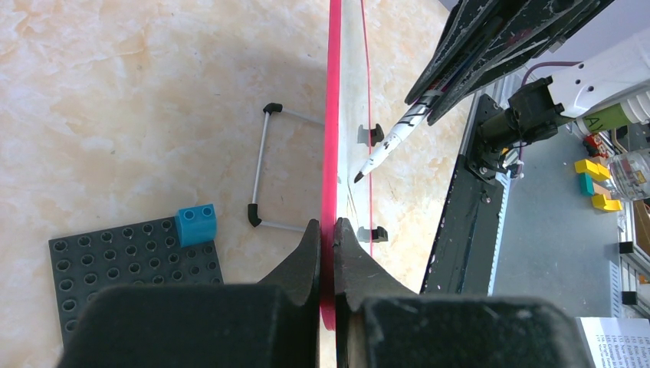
Comparing the dark grey studded plate at pixel 127,254 with the white marker at pixel 418,111, the nearer to the camera is the white marker.
The real width of the blue brick at pixel 195,218 is roughly 3 cm.
The blue brick at pixel 195,218 is at a depth of 30 cm.
